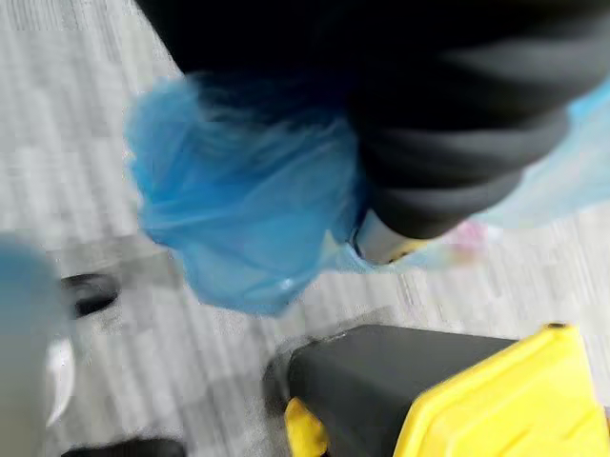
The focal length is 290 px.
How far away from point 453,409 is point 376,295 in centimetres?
50.9

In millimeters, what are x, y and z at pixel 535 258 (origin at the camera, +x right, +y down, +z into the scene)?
(931, 91, 1217)

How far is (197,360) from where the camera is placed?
0.564 metres

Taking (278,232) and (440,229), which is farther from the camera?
(278,232)

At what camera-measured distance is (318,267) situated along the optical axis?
4.35 inches

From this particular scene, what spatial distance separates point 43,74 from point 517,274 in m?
1.497

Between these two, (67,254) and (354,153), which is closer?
(354,153)

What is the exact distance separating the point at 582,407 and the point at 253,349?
0.532m

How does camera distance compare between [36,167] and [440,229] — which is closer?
[440,229]

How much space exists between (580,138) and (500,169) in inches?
3.38

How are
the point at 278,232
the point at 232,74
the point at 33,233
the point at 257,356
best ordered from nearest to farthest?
the point at 232,74
the point at 278,232
the point at 33,233
the point at 257,356

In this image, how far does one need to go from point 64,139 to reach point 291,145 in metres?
0.630

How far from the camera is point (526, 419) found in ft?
0.986

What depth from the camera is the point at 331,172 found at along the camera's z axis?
0.089 metres

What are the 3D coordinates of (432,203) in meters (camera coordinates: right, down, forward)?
(0.029, -0.008, 0.070)

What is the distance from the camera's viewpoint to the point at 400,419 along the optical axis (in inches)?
11.84

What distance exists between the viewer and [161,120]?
0.089 m

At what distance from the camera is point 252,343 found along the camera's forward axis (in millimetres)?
612

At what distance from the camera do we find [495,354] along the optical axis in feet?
1.154

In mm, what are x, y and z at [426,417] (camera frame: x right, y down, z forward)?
(108, 174, 278)

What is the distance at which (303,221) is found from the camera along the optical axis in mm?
100

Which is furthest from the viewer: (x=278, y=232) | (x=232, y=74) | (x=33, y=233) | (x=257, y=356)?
(x=257, y=356)

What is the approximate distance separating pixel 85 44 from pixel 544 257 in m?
1.671
